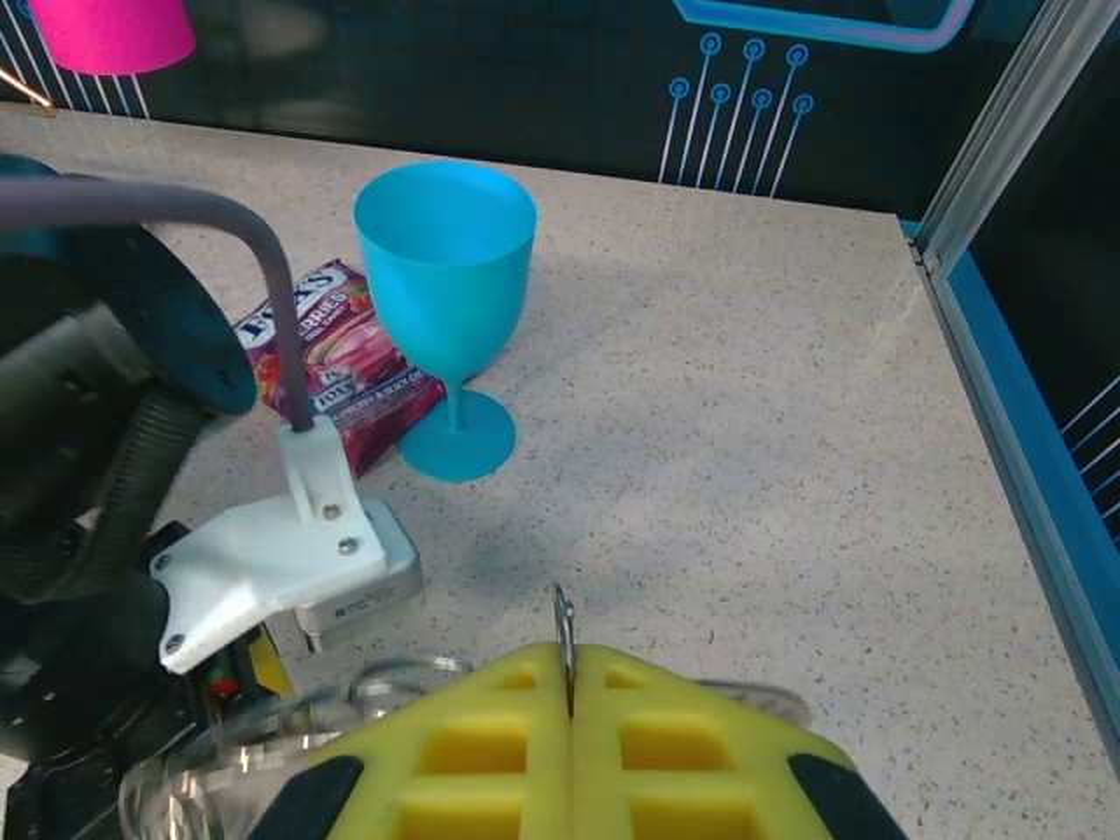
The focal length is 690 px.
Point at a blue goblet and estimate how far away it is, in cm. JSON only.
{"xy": [445, 228], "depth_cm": 35.0}
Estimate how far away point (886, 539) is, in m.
0.417
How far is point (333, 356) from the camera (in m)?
0.430
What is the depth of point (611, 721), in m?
0.070
